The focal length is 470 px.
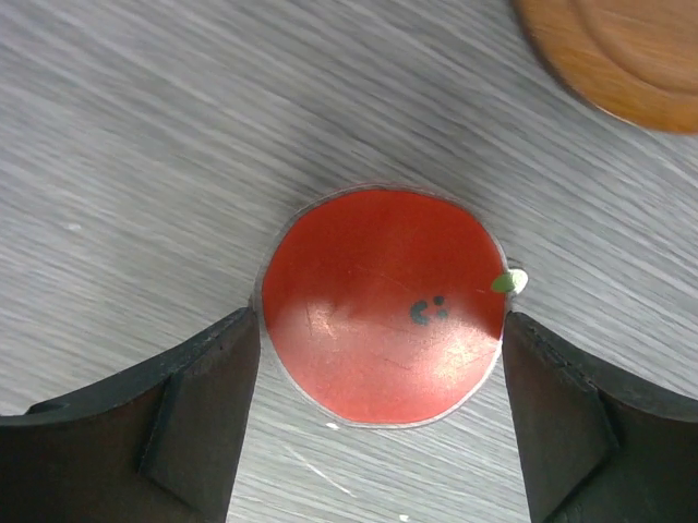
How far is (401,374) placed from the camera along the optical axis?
6.16 inches

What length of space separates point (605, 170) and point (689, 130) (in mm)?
22

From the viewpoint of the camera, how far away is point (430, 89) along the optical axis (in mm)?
124

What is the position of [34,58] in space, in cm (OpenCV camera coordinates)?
(-8.0, -5.2, 12.6)

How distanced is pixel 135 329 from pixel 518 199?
0.13 metres

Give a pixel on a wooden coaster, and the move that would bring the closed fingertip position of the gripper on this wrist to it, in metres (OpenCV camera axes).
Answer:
[687, 56], offset (0.074, -0.070, -0.040)

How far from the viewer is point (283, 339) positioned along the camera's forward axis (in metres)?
0.15

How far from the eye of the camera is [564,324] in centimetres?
15.1

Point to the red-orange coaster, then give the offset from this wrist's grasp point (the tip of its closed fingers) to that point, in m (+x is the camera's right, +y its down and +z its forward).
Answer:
[382,304], offset (0.001, -0.005, -0.004)

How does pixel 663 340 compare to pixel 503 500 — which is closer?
pixel 663 340

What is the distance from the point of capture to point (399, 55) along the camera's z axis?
12.1 cm

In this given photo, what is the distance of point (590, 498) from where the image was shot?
0.08m

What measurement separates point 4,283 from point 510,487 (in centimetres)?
19.1

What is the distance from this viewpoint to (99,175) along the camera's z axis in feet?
0.45

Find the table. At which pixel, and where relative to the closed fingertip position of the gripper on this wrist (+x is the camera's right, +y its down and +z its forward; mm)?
(88, 163), offset (-81, -46, -13)

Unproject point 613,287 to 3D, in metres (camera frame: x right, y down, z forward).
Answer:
(0.085, 0.008, 0.145)

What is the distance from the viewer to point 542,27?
108mm

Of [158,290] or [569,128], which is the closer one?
[569,128]

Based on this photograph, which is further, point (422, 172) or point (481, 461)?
point (481, 461)

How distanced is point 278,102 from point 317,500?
0.488 ft
